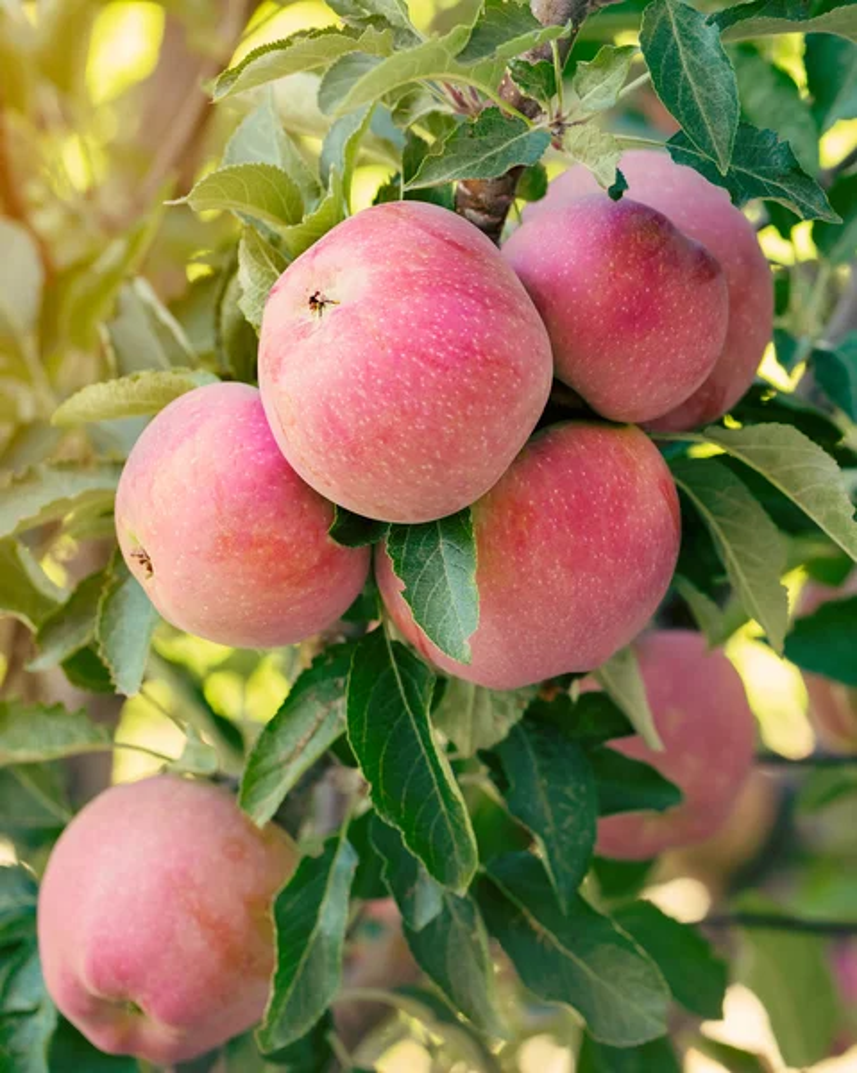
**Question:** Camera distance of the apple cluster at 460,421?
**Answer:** Its depth is about 44.5 cm.

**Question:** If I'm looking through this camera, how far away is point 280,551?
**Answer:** It's about 47.7 cm away.

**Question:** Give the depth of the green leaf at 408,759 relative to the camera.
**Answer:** 49.9 cm, roughly.

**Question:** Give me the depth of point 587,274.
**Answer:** It's roughly 47.8 cm from the lens.

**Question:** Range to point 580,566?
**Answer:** That's 48.2 cm.

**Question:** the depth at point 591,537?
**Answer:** 48.2 cm from the camera.

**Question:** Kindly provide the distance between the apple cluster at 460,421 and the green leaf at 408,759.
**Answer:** About 9.9 cm, straight-line.

